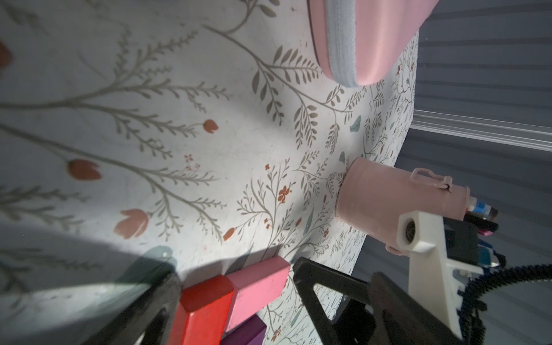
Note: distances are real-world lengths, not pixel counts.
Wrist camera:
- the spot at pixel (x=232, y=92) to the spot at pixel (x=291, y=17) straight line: 0.052 metres
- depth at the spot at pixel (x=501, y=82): 0.372 metres
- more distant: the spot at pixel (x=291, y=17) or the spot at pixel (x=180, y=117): the spot at pixel (x=291, y=17)
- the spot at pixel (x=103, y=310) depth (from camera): 0.074 metres
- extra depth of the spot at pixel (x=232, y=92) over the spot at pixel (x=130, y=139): 0.023 metres
